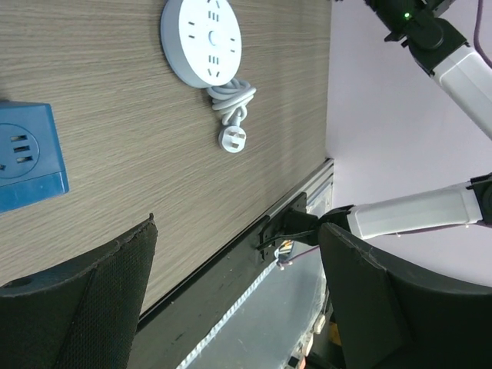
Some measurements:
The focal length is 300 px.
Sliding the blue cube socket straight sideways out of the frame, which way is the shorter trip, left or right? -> Left
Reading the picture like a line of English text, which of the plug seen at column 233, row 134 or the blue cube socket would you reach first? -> The blue cube socket
